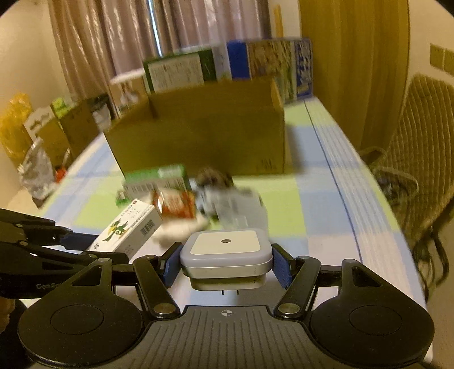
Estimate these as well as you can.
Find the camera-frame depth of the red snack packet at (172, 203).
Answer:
29.3 centimetres
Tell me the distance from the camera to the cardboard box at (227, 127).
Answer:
32.5 centimetres
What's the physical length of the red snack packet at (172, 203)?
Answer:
6.2 centimetres
